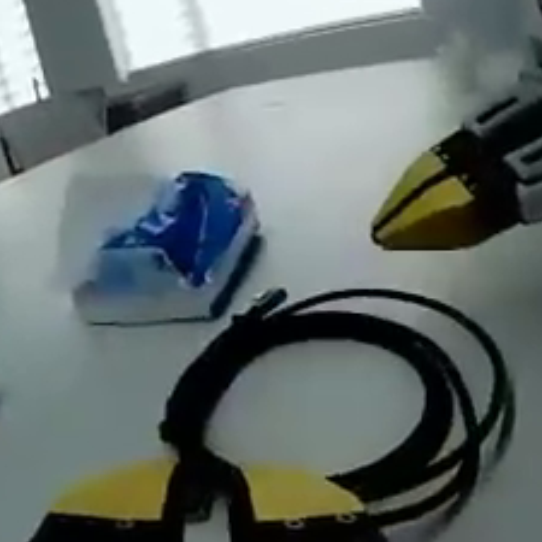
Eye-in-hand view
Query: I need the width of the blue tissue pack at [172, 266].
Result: 8.2 cm
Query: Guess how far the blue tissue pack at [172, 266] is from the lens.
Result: 30.2 cm
